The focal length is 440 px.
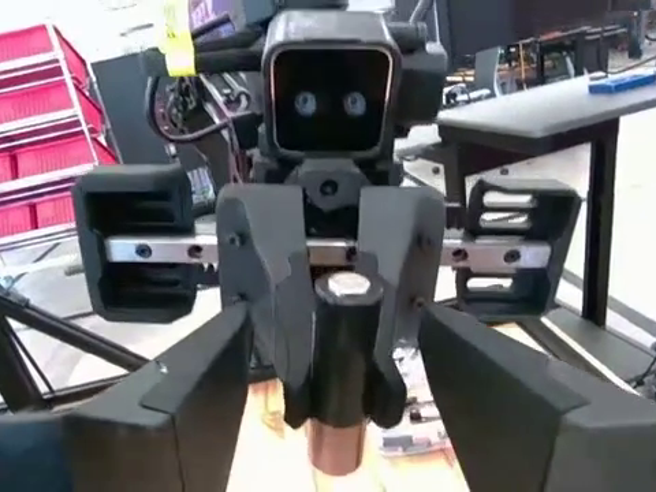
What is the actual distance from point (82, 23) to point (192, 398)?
3954 millimetres

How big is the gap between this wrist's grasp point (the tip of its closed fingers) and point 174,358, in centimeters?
4.7

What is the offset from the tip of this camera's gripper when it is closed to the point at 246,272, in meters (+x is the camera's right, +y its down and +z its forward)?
(-0.031, -0.009, 0.041)

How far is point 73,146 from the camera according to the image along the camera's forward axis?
114.06 inches

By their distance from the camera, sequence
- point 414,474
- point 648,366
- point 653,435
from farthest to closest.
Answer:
point 648,366
point 414,474
point 653,435

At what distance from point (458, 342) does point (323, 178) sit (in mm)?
101

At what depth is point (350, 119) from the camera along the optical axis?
17.9 centimetres

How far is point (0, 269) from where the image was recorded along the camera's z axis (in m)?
3.093

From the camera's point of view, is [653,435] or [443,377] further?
[443,377]

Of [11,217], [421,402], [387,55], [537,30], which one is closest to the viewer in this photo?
[387,55]

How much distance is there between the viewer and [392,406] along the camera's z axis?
11.1 centimetres

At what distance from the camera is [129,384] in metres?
0.062

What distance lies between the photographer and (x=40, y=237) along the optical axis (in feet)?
9.829

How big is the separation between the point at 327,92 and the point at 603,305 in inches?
68.21

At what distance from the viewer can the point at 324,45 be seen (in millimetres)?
162

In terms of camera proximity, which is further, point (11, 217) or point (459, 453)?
point (11, 217)

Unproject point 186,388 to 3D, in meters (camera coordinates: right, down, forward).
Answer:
(-0.020, 0.020, 0.062)

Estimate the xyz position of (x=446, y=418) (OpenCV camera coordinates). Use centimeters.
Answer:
(2.4, 3.6, 9.3)

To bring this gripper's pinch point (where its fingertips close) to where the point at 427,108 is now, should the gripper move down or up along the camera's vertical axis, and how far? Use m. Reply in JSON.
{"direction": "up", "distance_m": 0.080}

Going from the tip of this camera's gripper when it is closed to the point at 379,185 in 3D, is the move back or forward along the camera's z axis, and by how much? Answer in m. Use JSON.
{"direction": "forward", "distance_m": 0.078}

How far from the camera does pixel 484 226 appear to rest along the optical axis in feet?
0.632

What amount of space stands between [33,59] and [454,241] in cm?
340.9

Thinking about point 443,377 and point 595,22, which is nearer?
point 443,377

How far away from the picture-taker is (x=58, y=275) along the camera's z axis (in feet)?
11.005

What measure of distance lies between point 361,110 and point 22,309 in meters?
0.573

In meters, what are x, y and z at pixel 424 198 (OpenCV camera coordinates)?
(0.034, -0.017, 0.162)

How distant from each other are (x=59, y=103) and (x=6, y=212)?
2.818 ft
